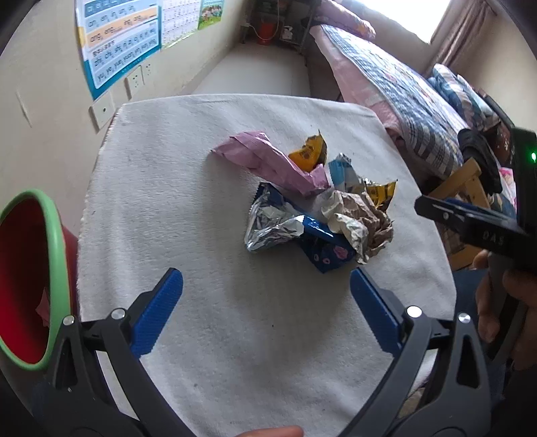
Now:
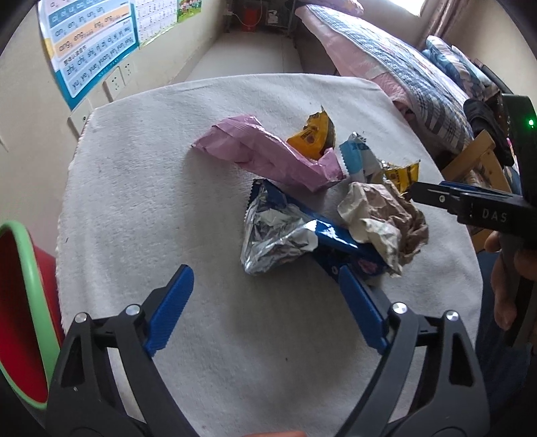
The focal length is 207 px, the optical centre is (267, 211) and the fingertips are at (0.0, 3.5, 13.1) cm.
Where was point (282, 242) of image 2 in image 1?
[277, 227]
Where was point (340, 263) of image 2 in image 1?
[321, 251]
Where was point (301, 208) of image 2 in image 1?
[294, 207]
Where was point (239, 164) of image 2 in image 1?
[250, 169]
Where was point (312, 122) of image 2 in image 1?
[309, 143]
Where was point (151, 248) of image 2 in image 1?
[172, 226]
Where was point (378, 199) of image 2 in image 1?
[353, 204]
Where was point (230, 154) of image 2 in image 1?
[244, 161]
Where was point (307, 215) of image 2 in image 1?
[298, 212]
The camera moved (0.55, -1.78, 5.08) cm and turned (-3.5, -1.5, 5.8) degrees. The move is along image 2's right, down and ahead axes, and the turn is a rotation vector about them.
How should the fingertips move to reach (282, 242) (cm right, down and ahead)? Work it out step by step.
In image 1: (277, 227)
Lens distortion: small
Corrected for the turn = (277, 227) rotated by (3.5, 1.5, -5.8) degrees = (283, 213)
Shift in y = 213 - 242 = -29 px
Pixels from centre = 213 - 211 = 2 px
Depth = (focal length * move down - pixels from centre * move ahead) / shift = (207 * (-1.78) - 2 * 5.08) / (-29) = (-368.46 - 10.16) / (-29) = -378.62 / (-29) = 13.1 cm
Right of the camera = (x - centre x) * depth / focal length = (282 - 267) * 13.1 / 207 = 0.9 cm
Down from the camera = (y - centre y) * depth / focal length = (242 - 211) * 13.1 / 207 = 2.0 cm
Offset = (right, down, depth) - fingertips = (0.9, 2.0, 13.1) - (0.0, 3.5, 13.1) = (0.9, -1.5, 0.0) cm
Would closing now pinch that exact spot? maybe
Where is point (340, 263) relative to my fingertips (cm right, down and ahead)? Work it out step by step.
In image 1: (321, 251)
Lens distortion: small
Corrected for the turn = (321, 251) rotated by (3.5, 1.5, -5.8) degrees = (329, 232)
Shift in y = 232 - 263 = -31 px
Pixels from centre = 232 - 211 = 21 px
Depth = (focal length * move down - pixels from centre * move ahead) / shift = (207 * (-1.78) - 21 * 5.08) / (-31) = (-368.46 - 106.68) / (-31) = -475.14 / (-31) = 15.3 cm
Right of the camera ≈ 5.8 cm
Down from the camera ≈ 4.1 cm
Offset = (right, down, depth) - fingertips = (5.8, 4.1, 15.3) - (0.0, 3.5, 13.1) = (5.8, 0.6, 2.2) cm
Would closing now pinch that exact spot? no
